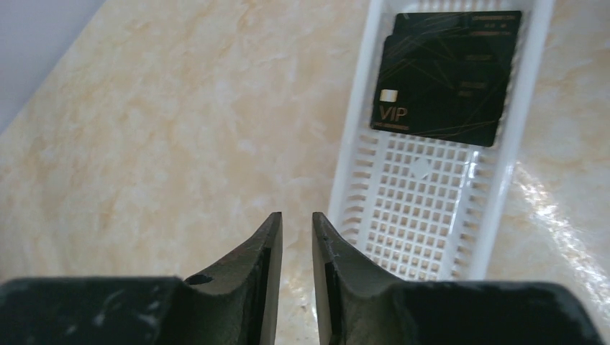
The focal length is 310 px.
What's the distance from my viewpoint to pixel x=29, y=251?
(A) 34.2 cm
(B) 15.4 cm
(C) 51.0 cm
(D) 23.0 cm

C

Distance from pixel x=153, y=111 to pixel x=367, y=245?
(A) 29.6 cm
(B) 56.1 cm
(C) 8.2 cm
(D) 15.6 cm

A

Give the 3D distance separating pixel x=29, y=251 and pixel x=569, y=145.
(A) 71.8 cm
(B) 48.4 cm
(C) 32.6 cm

A

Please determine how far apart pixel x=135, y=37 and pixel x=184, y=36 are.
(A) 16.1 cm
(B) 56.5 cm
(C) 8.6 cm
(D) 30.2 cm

C

